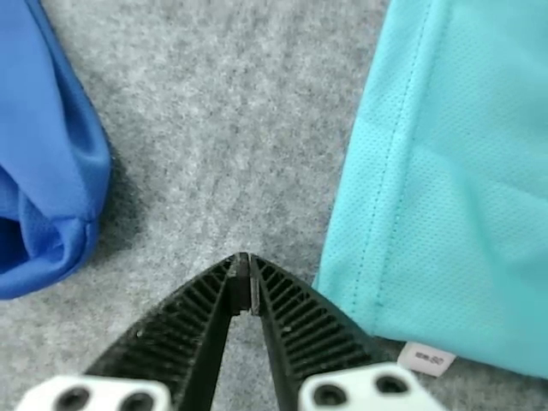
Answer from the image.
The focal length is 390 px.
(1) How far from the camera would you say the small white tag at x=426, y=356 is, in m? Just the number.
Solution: 0.126
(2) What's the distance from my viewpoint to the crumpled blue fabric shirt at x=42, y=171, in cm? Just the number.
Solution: 11.5
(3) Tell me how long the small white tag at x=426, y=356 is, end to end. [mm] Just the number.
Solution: 16
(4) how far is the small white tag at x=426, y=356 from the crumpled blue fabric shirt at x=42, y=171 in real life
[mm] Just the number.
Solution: 132
